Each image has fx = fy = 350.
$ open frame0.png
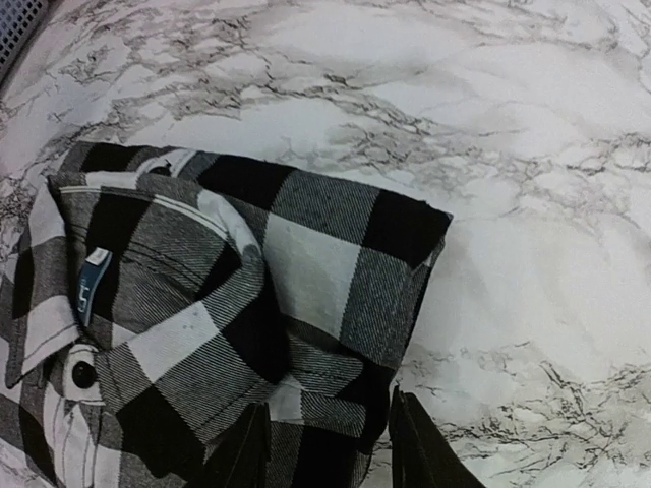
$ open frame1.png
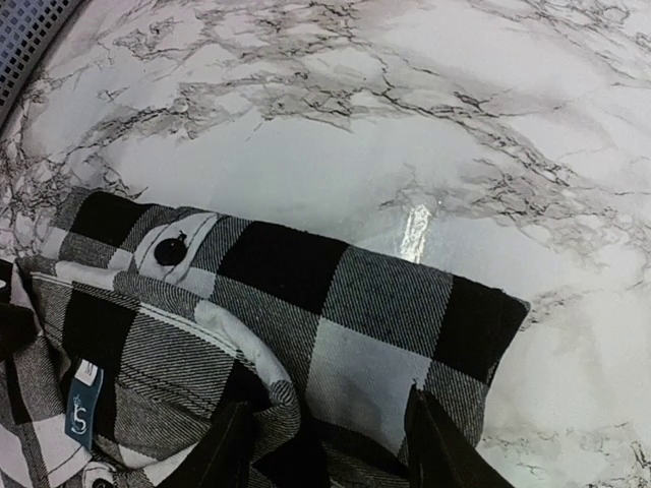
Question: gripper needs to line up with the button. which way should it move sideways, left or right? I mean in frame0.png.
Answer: left

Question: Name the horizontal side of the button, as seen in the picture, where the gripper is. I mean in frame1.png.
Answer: right

